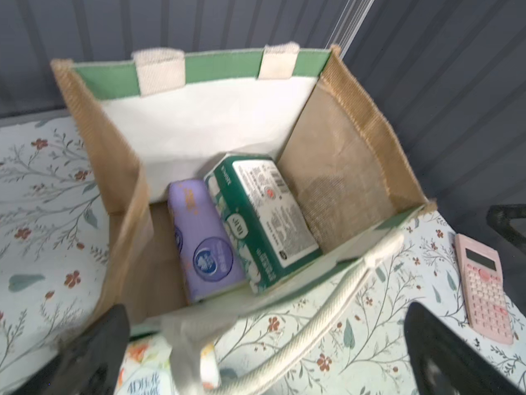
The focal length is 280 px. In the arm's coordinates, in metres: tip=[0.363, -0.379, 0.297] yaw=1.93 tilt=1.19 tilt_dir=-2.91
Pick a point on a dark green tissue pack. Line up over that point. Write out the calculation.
Dark green tissue pack: pixel (268, 212)
Where the gripper would land: (189, 381)
Error right in the image ≈ 0.052 m
Error up in the image ≈ 0.133 m
Image right, in the arm's axes = (cos(yaw), sin(yaw)) = (cos(1.93), sin(1.93)) = (-0.352, 0.936)
Image up, in the arm's axes = (-sin(yaw), cos(yaw)) = (-0.936, -0.352)
Move = error right × image right + error up × image up = 0.052 × (-0.352, 0.936) + 0.133 × (-0.936, -0.352) = (-0.143, 0.002) m
New position = tip + move = (0.363, -0.379) + (-0.143, 0.002) = (0.220, -0.377) m
Distance to move = √((-0.143)² + 0.002²) = 0.143 m
Lined up to begin with (within 0.02 m)? 0.143 ≥ 0.02, so no
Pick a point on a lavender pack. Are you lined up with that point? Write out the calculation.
Lavender pack: pixel (208, 242)
Where the gripper would land: (189, 381)
Error right in the image ≈ -0.005 m (as if seen from straight overhead; perspective puts the point's pixel right of the landing spot)
Error up in the image ≈ 0.111 m
Image right, in the arm's axes = (cos(yaw), sin(yaw)) = (cos(1.93), sin(1.93)) = (-0.352, 0.936)
Image up, in the arm's axes = (-sin(yaw), cos(yaw)) = (-0.936, -0.352)
Move = error right × image right + error up × image up = -0.005 × (-0.352, 0.936) + 0.111 × (-0.936, -0.352) = (-0.102, -0.044) m
New position = tip + move = (0.363, -0.379) + (-0.102, -0.044) = (0.261, -0.423) m
Distance to move = √((-0.102)² + (-0.044)²) = 0.111 m
Lined up (within 0.02 m)? 0.111 ≥ 0.02, so no
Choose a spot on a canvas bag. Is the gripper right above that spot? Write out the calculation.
Canvas bag: pixel (341, 153)
Where the gripper would land: (189, 381)
Error right in the image ≈ 0.111 m
Error up in the image ≈ 0.170 m
Image right, in the arm's axes = (cos(yaw), sin(yaw)) = (cos(1.93), sin(1.93)) = (-0.352, 0.936)
Image up, in the arm's axes = (-sin(yaw), cos(yaw)) = (-0.936, -0.352)
Move = error right × image right + error up × image up = 0.111 × (-0.352, 0.936) + 0.170 × (-0.936, -0.352) = (-0.198, 0.044) m
New position = tip + move = (0.363, -0.379) + (-0.198, 0.044) = (0.165, -0.335) m
Distance to move = √((-0.198)² + 0.044²) = 0.203 m
Lined up (within 0.02 m)? 0.203 ≥ 0.02, so no
